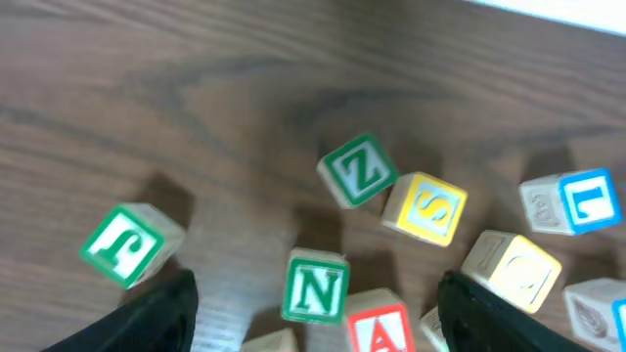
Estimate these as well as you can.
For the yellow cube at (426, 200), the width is 0.037m.
